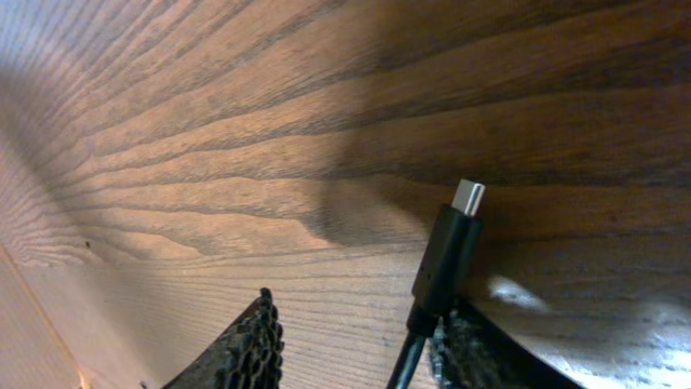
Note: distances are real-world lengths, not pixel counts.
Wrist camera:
Q: How far does the point at (280, 117) sit from the point at (93, 83)? Reply in plain English.
A: Measured point to point, the point at (93, 83) and the point at (280, 117) are 12 cm apart.
Q: Give me the direct distance from the point at (55, 212) to the point at (443, 309). Reply in plain English.
A: As the crow flies, the point at (55, 212) to the point at (443, 309) is 36 cm.
Q: Distance from camera to the point at (111, 51) minus distance to the point at (280, 117): what is it? Reply in plain English.
A: Along the depth axis, the point at (111, 51) lies beyond the point at (280, 117) by 4 cm.
Q: Is it the case that the point at (423, 136) is closer to the camera than the point at (55, 212)? Yes or no?
A: Yes
Q: Now find how far the point at (423, 136) is from the point at (111, 51). Reply in plain English.
A: The 3D distance between the point at (111, 51) and the point at (423, 136) comes to 14 cm.
